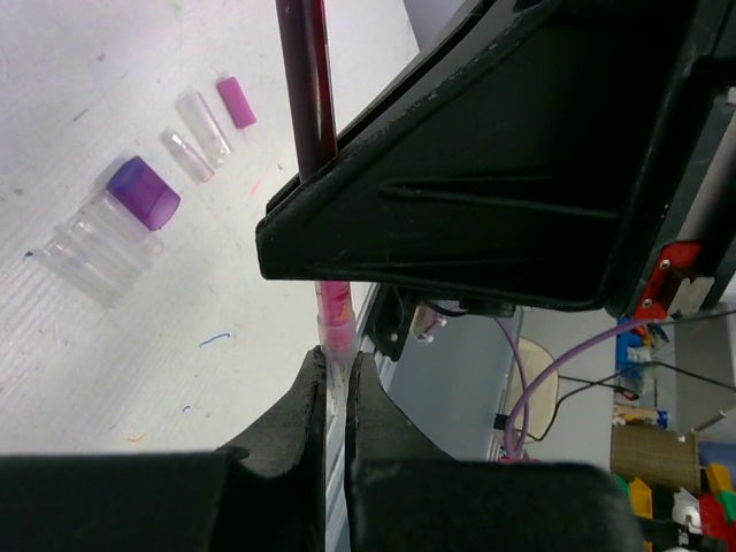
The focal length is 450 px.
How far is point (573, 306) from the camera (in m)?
0.099
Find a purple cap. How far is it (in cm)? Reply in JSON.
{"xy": [139, 189], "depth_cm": 22.9}
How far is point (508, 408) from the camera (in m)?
0.950
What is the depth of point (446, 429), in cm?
63.4
